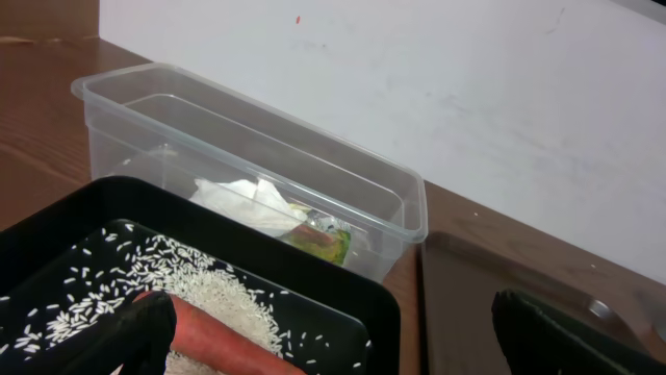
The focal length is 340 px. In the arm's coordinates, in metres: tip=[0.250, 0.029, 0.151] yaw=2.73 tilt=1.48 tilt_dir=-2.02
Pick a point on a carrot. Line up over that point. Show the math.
Carrot: at (225, 335)
Where the gripper would land: below the picture
Gap right in the picture ≈ -0.022 m
Gap up in the picture ≈ 0.072 m
Picture right, in the arm's axes = (cos(yaw), sin(yaw)) = (cos(2.73), sin(2.73)) = (-0.916, 0.400)
Picture up, in the arm's axes = (-sin(yaw), cos(yaw)) = (-0.400, -0.916)
Move = gap right * picture right + gap up * picture up = -0.022 * (-0.916, 0.400) + 0.072 * (-0.400, -0.916) = (-0.009, -0.075) m
Goal = tip + move = (0.250, 0.029) + (-0.009, -0.075) = (0.241, -0.046) m
Distance to move = sqrt((-0.009)^2 + (-0.075)^2) = 0.076 m
Already lined up (within 0.02 m)? 0.076 >= 0.02, so no
